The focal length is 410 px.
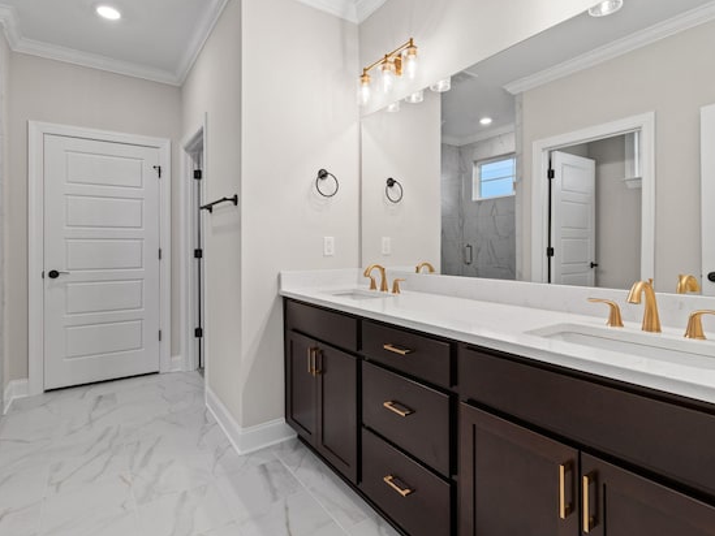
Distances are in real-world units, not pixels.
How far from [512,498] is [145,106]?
386 centimetres

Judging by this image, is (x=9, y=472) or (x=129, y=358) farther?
(x=129, y=358)

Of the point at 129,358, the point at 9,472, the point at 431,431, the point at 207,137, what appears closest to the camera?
the point at 431,431

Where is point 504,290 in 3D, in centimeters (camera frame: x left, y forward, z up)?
(-66, 181, -10)

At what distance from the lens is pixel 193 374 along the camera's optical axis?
11.9 ft

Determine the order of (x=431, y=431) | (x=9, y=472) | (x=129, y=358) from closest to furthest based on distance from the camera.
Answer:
(x=431, y=431), (x=9, y=472), (x=129, y=358)

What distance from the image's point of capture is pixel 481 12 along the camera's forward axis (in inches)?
72.7

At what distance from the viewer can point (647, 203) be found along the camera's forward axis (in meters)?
1.32

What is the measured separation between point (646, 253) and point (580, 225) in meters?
0.25

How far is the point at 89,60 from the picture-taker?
3.25 meters

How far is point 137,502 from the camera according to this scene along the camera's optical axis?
71.8 inches

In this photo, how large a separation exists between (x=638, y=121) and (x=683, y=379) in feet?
3.13

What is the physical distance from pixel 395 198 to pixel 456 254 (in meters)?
0.57

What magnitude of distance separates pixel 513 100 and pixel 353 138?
1096 mm

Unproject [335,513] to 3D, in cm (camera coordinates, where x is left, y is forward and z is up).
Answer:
(9, 173, -104)

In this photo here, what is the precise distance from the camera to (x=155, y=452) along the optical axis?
226 centimetres

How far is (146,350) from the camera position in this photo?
356cm

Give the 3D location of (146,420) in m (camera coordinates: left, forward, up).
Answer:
(1.36, 2.66, -0.99)

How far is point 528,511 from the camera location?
3.37 feet

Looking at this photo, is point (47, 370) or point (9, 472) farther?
point (47, 370)

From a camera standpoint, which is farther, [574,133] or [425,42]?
[425,42]

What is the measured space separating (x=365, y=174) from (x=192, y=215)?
1.85 m

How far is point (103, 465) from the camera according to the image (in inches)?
84.2
